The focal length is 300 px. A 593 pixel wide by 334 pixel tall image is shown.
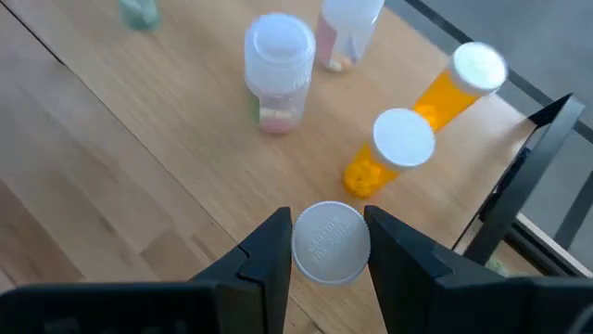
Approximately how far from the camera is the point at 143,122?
175mm

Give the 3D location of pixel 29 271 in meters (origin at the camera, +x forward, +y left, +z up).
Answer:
(0.269, 0.248, -0.094)

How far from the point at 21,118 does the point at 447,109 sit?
405 millimetres

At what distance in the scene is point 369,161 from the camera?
0.468 feet

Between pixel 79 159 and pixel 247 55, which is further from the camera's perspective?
pixel 79 159

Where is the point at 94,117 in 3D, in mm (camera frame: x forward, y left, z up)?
(324, 228, 54)

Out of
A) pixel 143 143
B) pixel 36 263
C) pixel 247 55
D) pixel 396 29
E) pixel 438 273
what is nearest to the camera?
pixel 438 273

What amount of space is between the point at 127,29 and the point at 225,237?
0.196m

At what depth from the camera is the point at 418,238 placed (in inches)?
3.08

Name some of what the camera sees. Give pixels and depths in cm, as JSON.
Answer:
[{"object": "white-capped bottle", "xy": [331, 242], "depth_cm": 9.4}]

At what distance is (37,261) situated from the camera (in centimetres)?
27.3

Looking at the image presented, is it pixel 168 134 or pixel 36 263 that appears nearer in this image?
pixel 168 134

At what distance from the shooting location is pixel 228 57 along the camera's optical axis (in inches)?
7.73

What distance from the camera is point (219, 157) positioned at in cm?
17.4

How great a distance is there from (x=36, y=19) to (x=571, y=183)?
5.360 ft

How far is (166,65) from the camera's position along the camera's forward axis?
0.619 ft

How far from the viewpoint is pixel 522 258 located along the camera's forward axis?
0.319 metres

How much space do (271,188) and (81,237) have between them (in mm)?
231
